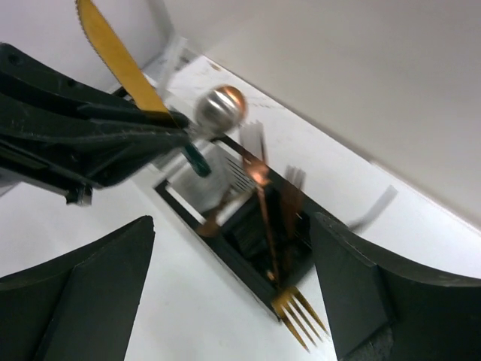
Query: right of the claw: the gold fork at (285, 301)?
Result: Yes.
Query: Relative to my fingertips, how far to the side is the round spoon bowl at (219, 107)? Use mm.
Result: Left: 18 mm.
Query: How far is it, along the gripper's heading, from the fingertips to the round spoon bowl at (219, 107)? Use mm.
Result: 187 mm.
